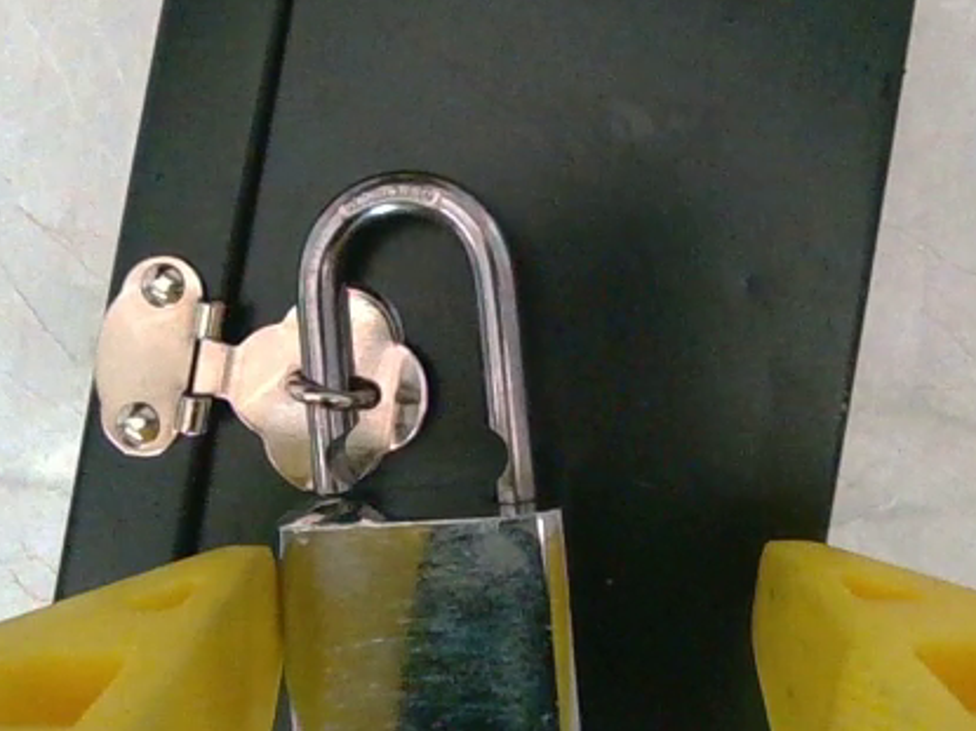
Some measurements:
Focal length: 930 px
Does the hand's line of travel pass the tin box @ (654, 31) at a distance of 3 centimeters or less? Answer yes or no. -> no
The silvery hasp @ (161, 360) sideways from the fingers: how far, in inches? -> 1.6 inches left
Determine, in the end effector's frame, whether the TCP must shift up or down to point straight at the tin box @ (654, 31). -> up
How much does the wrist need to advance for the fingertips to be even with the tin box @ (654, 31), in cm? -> 4.1 centimeters
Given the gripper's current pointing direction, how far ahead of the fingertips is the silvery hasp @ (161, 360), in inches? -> 0.8 inches
